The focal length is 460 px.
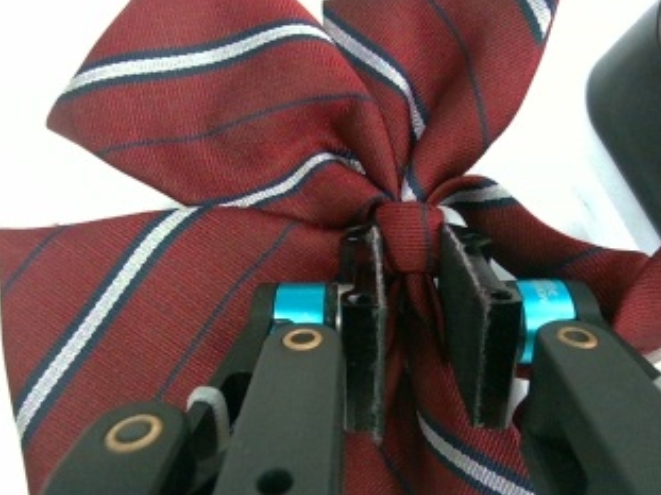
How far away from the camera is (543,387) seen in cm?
6.4

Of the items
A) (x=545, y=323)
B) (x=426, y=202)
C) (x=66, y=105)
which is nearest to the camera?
(x=545, y=323)

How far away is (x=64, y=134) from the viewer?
0.117 m

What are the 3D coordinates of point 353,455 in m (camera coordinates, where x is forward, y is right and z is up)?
(0.086, 0.004, -0.039)

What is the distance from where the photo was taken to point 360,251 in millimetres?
85

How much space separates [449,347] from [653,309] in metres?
0.033

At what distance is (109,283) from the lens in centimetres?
10.2

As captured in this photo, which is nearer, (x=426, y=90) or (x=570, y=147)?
(x=426, y=90)

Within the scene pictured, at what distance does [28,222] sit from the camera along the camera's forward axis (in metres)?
0.115

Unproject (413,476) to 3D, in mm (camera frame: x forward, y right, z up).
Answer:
(84, 15, -42)

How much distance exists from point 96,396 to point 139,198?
4.6 cm

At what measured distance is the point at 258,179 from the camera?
97mm

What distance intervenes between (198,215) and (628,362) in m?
0.077

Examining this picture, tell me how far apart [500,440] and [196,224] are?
0.068 meters

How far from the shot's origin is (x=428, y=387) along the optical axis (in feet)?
0.262

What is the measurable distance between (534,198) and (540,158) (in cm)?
1.1

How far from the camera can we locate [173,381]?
0.086 meters

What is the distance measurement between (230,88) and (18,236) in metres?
0.057

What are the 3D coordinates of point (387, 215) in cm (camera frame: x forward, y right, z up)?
(8.6, 1.1, 0.6)

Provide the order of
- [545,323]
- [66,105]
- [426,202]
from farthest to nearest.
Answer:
1. [66,105]
2. [426,202]
3. [545,323]

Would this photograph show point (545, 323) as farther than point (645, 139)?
No

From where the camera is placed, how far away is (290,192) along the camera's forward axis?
0.310 ft

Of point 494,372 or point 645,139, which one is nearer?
point 494,372
